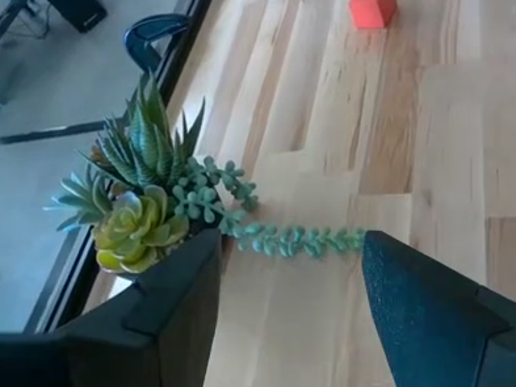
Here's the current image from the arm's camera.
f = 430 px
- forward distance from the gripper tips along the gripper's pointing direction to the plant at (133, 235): 15.4 cm
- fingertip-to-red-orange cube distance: 33.3 cm
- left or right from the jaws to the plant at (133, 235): Left
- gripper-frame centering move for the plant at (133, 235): 9.4 cm left, 7.6 cm down
